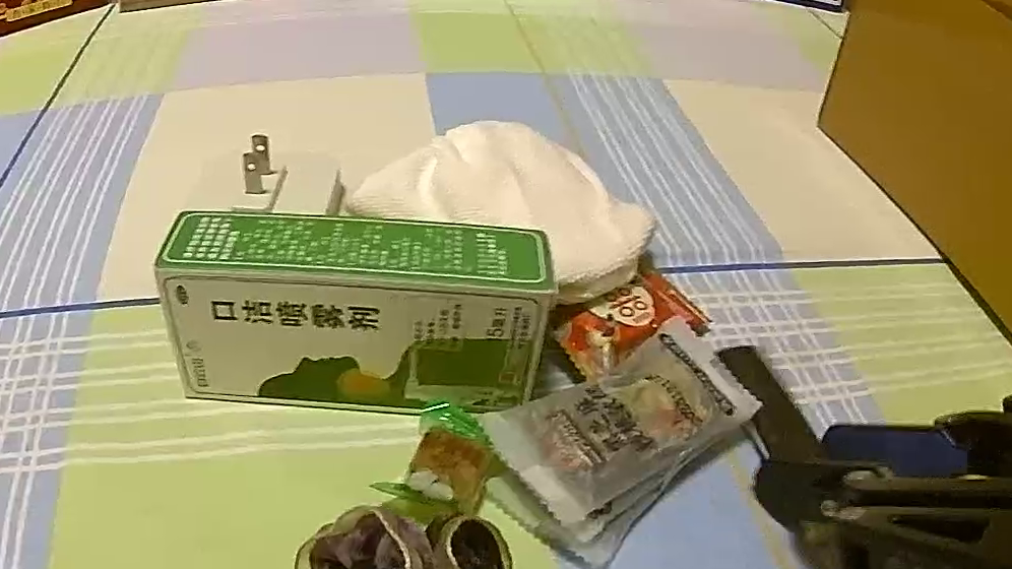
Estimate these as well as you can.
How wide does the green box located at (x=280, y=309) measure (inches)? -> About 2.3 inches.
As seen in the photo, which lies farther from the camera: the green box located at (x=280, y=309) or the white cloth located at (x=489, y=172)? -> The white cloth.
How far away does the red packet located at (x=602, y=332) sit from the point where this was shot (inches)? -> About 10.0 inches.
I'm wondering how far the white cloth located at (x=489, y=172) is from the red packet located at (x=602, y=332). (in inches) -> About 2.7 inches.
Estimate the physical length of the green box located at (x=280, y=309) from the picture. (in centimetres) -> About 11.2 centimetres.
